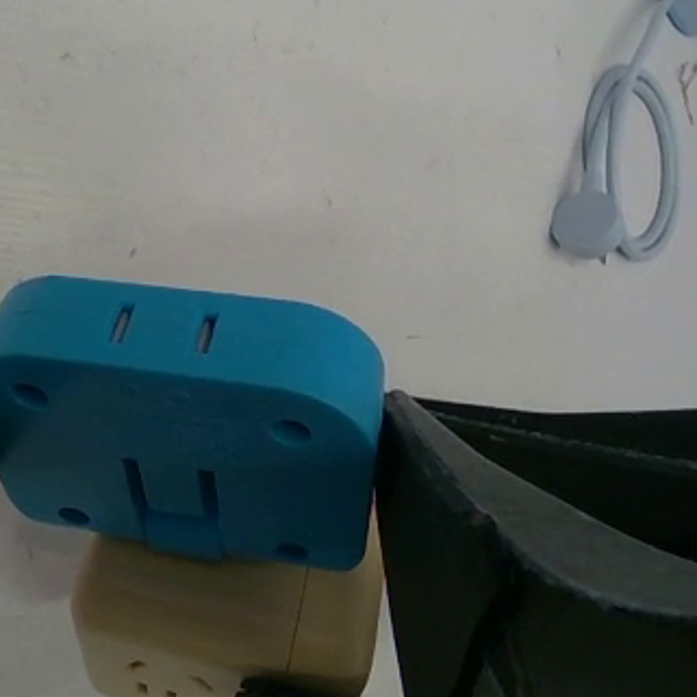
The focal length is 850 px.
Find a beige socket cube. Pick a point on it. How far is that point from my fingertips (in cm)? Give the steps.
Where the fingertips would meet: at (188, 403), depth ≈ 14.8 cm
Beige socket cube: at (174, 630), depth ≈ 15.3 cm
Forward = object depth - fingertip depth = 15.3 - 14.8 = 0.5 cm
Right of the fingertips ≈ -0.3 cm
Down from the fingertips ≈ 4.2 cm
Straight-line distance = √(forward² + right² + down²) = √(0.5² + (-0.3)² + 4.2²) = 4.2 cm
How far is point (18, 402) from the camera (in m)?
0.128
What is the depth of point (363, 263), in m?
0.377
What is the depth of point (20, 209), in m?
0.273
